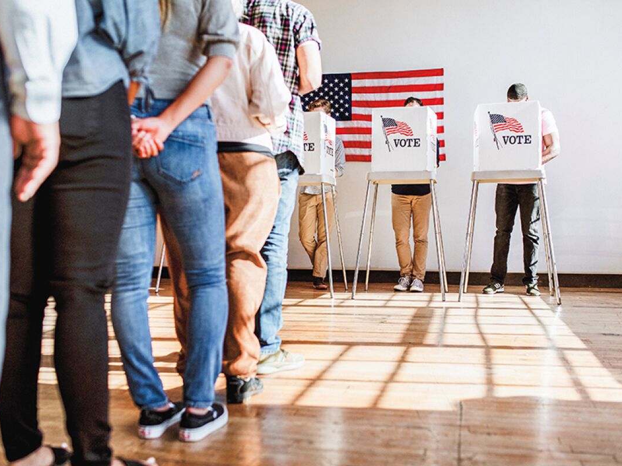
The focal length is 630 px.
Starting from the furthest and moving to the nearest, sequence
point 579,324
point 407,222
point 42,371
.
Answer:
point 407,222 > point 579,324 > point 42,371

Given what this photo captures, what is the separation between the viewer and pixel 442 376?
75.1 inches

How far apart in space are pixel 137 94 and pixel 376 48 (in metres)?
4.49

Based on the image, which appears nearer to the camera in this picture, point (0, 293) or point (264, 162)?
point (0, 293)

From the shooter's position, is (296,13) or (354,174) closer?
(296,13)

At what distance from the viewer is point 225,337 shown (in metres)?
1.61

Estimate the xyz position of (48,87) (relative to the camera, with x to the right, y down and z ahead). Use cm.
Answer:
(-33, -18, 78)

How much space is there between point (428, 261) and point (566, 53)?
6.61 ft

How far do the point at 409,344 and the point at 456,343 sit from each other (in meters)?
0.18

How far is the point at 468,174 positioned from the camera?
5.27 metres

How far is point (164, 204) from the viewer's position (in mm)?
1271

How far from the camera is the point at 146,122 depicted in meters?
1.18

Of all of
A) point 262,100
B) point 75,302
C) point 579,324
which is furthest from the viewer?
point 579,324

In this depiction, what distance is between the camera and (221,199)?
1.33 metres

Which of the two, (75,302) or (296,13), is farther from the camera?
(296,13)

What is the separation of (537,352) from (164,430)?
143 centimetres

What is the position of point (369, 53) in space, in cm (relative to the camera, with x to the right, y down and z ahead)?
(50, -155, 543)

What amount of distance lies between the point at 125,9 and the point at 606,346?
6.92 feet

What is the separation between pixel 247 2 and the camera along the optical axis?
206cm

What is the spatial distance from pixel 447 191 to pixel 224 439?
168 inches

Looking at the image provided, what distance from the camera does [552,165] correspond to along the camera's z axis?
16.8 ft

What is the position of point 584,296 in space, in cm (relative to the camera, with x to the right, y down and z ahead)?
(182, 42, 423)

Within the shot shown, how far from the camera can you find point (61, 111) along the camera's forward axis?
35.8 inches
